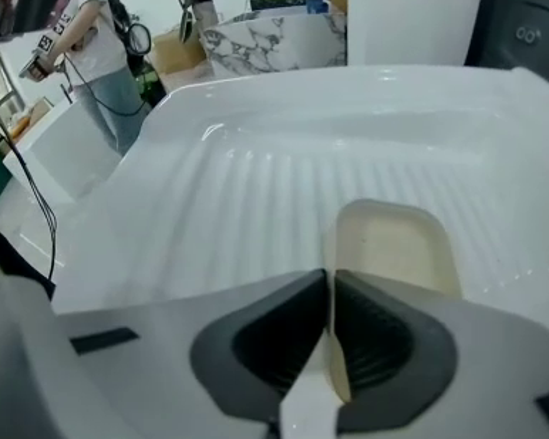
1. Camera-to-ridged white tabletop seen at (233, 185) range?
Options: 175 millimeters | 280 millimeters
175 millimeters
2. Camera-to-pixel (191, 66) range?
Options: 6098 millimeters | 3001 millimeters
3001 millimeters
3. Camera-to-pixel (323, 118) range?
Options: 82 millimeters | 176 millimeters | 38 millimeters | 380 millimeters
176 millimeters
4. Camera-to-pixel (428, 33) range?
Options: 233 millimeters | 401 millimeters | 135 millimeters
233 millimeters
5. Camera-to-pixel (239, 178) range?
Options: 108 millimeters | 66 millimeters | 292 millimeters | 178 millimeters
178 millimeters
